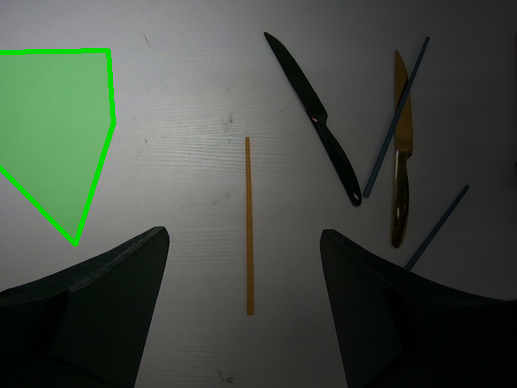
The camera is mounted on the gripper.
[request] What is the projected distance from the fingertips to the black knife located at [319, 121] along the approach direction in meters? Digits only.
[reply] 0.200
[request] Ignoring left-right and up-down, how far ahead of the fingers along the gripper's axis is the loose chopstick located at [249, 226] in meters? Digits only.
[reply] 0.110
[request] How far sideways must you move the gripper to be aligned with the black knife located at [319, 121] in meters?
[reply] right: 0.074
